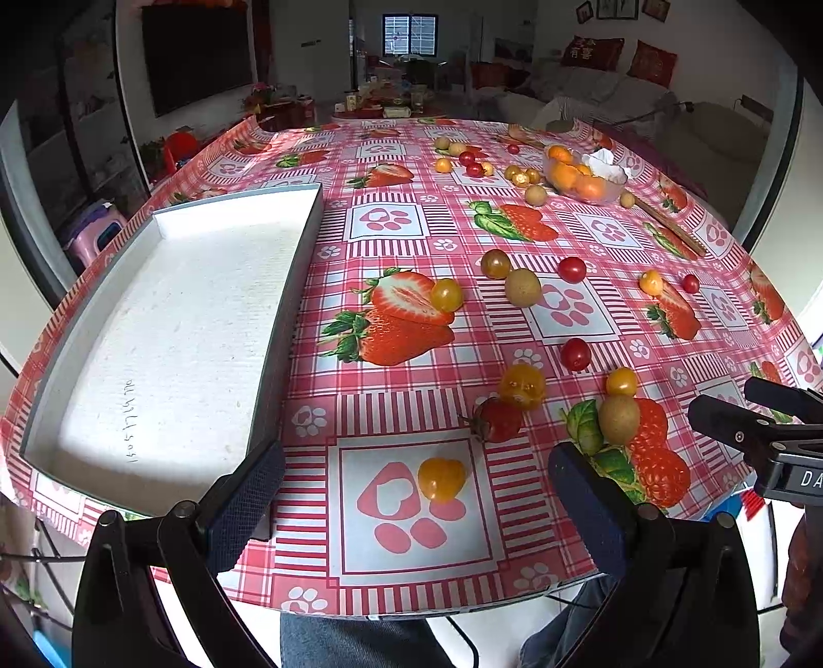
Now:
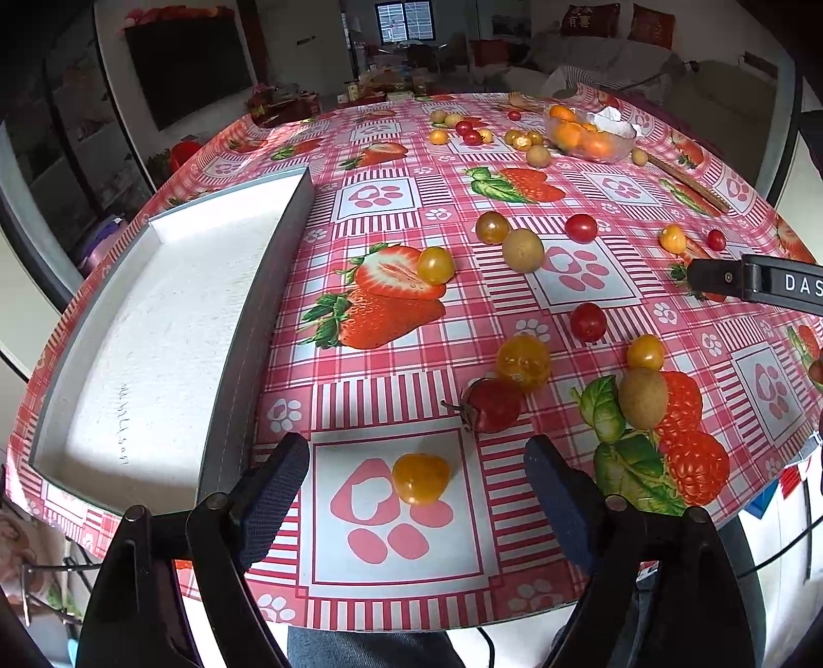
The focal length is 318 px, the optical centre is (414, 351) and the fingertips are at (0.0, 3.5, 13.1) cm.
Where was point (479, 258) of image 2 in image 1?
[483, 290]
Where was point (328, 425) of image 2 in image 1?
[353, 432]
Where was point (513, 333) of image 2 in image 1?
[512, 360]
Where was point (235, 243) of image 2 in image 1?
[242, 249]
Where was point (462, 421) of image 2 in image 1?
[471, 432]
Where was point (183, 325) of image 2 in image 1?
[193, 326]
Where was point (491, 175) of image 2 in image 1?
[492, 210]
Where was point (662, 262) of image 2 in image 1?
[639, 303]
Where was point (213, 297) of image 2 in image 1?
[224, 302]
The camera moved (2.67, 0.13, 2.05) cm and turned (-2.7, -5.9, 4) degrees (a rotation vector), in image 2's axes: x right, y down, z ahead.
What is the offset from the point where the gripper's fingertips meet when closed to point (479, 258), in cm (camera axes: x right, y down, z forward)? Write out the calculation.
In image 1: (483, 290)
Lens distortion: small
With the camera's turn undone = (483, 290) rotated by (2.7, 5.9, -4) degrees = (514, 266)
Parallax in x = 514 − 479 = 35 px
Pixels from centre = 514 − 414 = 100 px
Depth = (focal length × move right − pixels from centre × move ahead) / parallax = (318 × 2.67 − 100 × 2.05) / 35 = (849.06 − 205) / 35 = 644.06 / 35 = 18.4 cm
Right of the camera ≈ 3.9 cm
Down from the camera ≈ -5.6 cm
Offset = (right, down, depth) − fingertips = (3.9, -5.6, 18.4) − (0.0, 3.5, 13.1) = (3.9, -9.1, 5.3) cm
Between the fingers? no
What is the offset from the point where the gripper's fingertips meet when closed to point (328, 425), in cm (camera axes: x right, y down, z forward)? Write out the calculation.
In image 1: (353, 432)
Lens distortion: small
With the camera's turn undone = (353, 432) rotated by (2.7, 5.9, -4) degrees = (392, 418)
Parallax in x = 392 − 328 = 64 px
Pixels from centre = 392 − 414 = -22 px
Depth = (focal length × move right − pixels from centre × move ahead) / parallax = (318 × 2.67 − (-22) × 2.05) / 64 = (849.06 − (-45.1)) / 64 = 894.16 / 64 = 14.0 cm
Right of the camera ≈ -4.0 cm
Down from the camera ≈ 3.4 cm
Offset = (right, down, depth) − fingertips = (-4.0, 3.4, 14.0) − (0.0, 3.5, 13.1) = (-4.0, -0.1, 0.9) cm
Between the fingers? maybe
